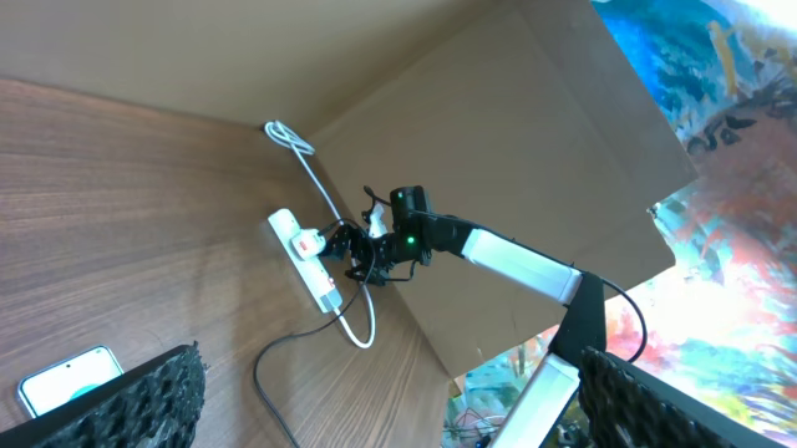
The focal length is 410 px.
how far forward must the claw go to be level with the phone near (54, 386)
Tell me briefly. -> I'd say 14.8 centimeters.
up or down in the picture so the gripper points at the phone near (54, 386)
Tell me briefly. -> Nudge it down.
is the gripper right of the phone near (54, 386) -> yes
